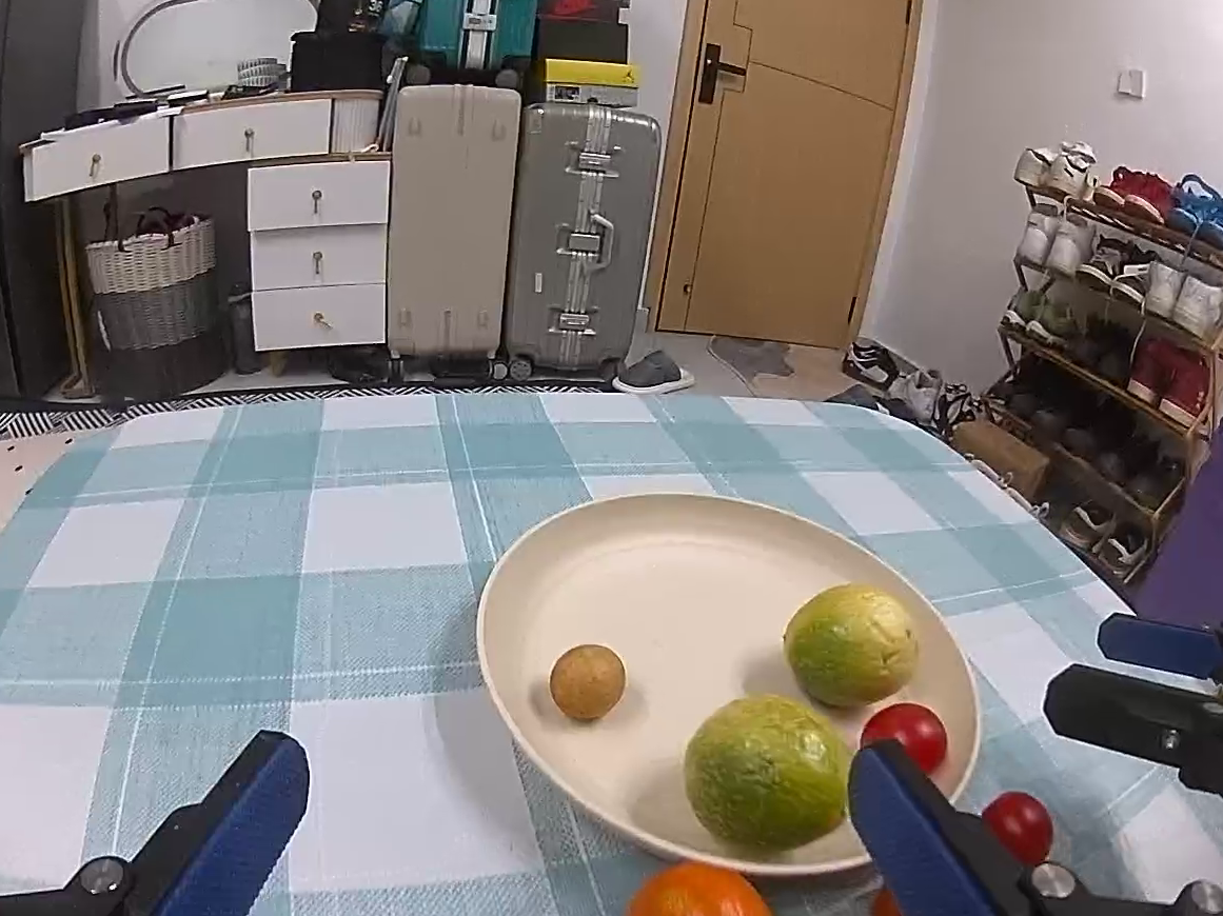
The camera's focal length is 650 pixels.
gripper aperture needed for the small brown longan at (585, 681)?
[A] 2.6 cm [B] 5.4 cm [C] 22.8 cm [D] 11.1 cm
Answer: [A] 2.6 cm
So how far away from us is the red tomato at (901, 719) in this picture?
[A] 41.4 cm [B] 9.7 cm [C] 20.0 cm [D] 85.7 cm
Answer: [C] 20.0 cm
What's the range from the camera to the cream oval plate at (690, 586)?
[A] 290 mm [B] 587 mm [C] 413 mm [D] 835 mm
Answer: [A] 290 mm
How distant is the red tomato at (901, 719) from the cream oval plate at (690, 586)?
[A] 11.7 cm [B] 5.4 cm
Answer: [A] 11.7 cm
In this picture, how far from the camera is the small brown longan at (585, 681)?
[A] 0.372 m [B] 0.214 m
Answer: [B] 0.214 m
